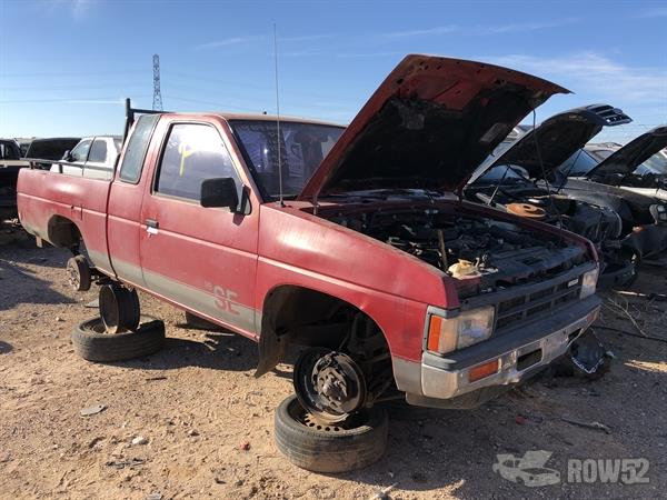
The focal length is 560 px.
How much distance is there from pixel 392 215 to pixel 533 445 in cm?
171

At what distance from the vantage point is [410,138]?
3.74m

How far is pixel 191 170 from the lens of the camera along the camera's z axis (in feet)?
12.7

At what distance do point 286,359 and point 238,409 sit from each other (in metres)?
0.98

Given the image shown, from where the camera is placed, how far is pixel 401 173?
4102mm

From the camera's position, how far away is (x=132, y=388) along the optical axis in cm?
419

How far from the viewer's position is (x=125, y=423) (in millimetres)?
3654

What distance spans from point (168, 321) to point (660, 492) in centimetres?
451

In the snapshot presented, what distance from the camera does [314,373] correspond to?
10.8 feet

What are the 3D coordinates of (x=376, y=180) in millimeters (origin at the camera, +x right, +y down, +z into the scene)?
(303, -492, 3934)

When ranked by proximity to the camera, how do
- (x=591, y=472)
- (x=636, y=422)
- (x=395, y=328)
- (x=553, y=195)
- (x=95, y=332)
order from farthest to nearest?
(x=553, y=195), (x=95, y=332), (x=636, y=422), (x=591, y=472), (x=395, y=328)

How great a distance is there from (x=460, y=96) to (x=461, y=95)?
0.01 m

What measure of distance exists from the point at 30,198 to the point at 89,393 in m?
2.68

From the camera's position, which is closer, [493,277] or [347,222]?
[493,277]

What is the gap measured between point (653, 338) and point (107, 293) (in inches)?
204

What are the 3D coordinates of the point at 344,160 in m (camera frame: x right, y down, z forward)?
(0.06, -0.53, 3.32)

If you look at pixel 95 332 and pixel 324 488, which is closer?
pixel 324 488

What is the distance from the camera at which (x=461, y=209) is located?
168 inches

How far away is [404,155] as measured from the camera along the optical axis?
390 cm

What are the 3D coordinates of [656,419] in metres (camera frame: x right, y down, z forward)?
(2.26, 1.19, 3.88)

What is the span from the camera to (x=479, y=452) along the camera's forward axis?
3400mm

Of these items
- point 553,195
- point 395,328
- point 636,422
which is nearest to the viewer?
point 395,328

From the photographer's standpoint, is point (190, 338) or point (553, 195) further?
point (553, 195)
